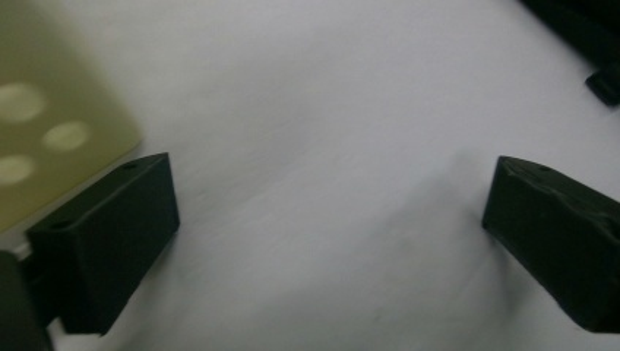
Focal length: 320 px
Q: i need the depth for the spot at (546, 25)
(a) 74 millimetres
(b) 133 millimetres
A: b
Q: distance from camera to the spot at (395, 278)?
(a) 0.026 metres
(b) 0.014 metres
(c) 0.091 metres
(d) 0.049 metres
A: c
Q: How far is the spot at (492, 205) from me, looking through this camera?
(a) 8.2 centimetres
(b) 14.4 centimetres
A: a
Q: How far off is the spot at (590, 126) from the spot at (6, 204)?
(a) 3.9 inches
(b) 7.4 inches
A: b
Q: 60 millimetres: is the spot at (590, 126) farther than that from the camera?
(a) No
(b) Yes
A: b
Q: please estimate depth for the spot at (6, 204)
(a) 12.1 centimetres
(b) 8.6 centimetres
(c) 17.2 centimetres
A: b
